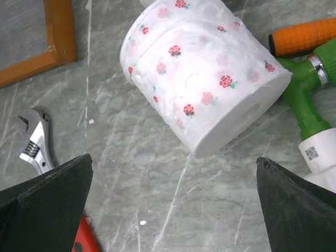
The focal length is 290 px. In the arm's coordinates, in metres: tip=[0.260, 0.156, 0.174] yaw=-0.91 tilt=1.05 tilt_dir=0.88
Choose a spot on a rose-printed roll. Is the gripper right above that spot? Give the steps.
Rose-printed roll: pixel (201, 68)
Spot straight below the gripper: (235, 164)
Offset right in the picture ≈ -0.002 m
Offset up in the picture ≈ 0.071 m
Picture right, in the arm's axes = (cos(yaw), sin(yaw)) = (cos(-0.91), sin(-0.91)) = (0.614, -0.790)
Picture up, in the arm's axes = (-sin(yaw), cos(yaw)) = (0.790, 0.614)
Move = offset right * picture right + offset up * picture up = -0.002 * (0.614, -0.790) + 0.071 * (0.790, 0.614) = (0.055, 0.045) m
Goal = tip + move = (0.260, 0.156) + (0.055, 0.045) = (0.315, 0.201) m
Distance to move = sqrt(0.055^2 + 0.045^2) = 0.071 m
Lined up (within 0.02 m)? 0.071 >= 0.02, so no
